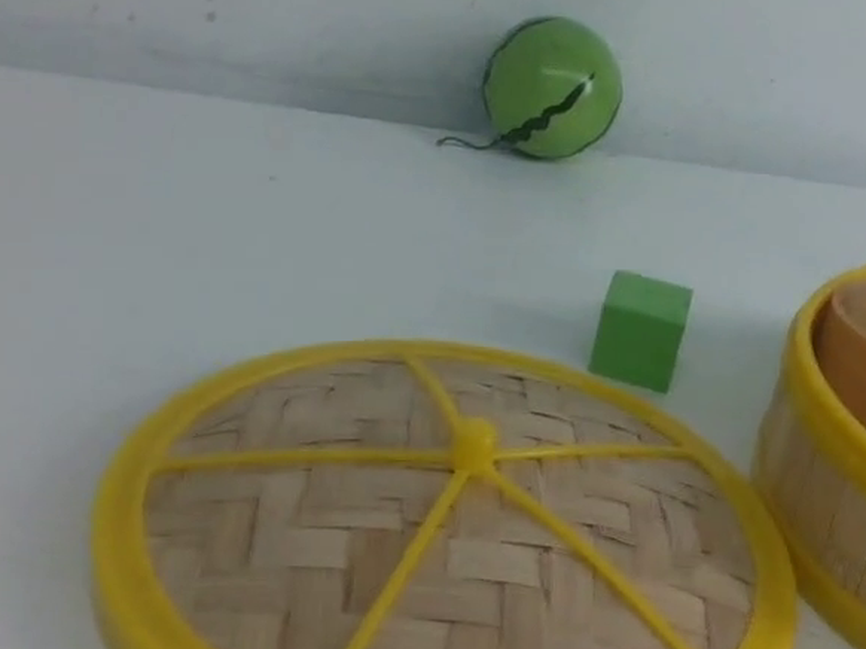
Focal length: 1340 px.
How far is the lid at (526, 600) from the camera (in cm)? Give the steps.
Real size ≈ 21.2 cm
Edges: (91, 553), (794, 629)
Size in the image = √((794 − 91)² + (629 − 553)²) = 707 px
Distance from the camera = focal length × real size ÷ size in the image = 1340 × 21.2 ÷ 707 = 40.2 cm
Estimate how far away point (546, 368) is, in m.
0.52
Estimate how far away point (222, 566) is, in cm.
38.3
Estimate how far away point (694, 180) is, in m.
0.77
